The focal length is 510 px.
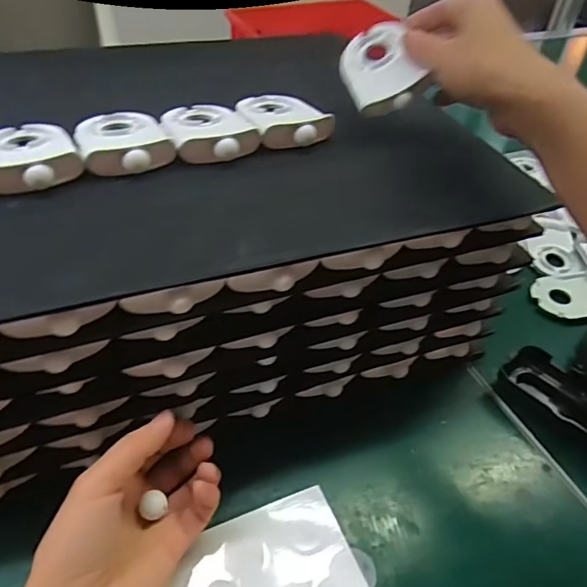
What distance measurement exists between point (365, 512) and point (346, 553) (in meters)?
0.031

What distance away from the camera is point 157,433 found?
0.293m

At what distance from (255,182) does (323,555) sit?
0.244 metres

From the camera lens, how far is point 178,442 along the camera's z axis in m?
0.324

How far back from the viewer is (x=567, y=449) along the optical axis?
1.283 ft

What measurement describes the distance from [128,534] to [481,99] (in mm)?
338

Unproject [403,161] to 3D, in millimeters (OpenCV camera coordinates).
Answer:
(80, -96, 373)

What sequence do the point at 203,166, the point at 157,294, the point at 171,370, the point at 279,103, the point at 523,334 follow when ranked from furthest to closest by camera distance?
the point at 523,334 → the point at 279,103 → the point at 203,166 → the point at 171,370 → the point at 157,294

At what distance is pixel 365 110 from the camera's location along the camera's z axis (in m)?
0.386

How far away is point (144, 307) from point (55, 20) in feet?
5.359

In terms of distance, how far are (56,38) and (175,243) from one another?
1598 mm

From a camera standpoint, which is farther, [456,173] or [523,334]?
[523,334]

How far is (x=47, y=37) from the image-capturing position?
5.039ft

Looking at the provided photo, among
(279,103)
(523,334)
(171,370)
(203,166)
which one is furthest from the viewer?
(523,334)

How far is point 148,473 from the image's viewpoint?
0.328m

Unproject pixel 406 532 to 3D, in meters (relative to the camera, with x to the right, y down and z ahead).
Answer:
(0.075, 0.159, 0.341)

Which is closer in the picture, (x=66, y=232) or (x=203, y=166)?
(x=66, y=232)

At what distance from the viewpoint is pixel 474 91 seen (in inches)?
12.63

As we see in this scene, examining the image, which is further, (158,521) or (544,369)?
(544,369)

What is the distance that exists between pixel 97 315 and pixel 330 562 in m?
0.210

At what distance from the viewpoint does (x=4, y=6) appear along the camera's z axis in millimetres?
1435

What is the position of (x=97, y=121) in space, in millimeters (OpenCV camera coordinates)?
(-143, -126, 374)

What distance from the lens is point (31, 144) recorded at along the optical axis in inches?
13.48
